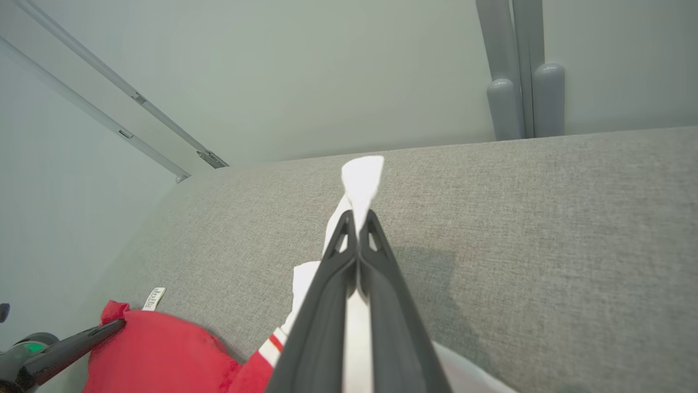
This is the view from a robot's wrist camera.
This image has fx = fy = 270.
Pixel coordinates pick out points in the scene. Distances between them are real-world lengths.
(1) How far is the spot at x=448, y=210 located from the spot at x=600, y=362?
Solution: Approximately 10.5 centimetres.
(2) The spot at x=142, y=171 — depth?
Solution: Maybe 83.2 centimetres.
(3) What's the distance from my viewpoint to the spot at x=448, y=210?
Solution: 18.4 centimetres or so.
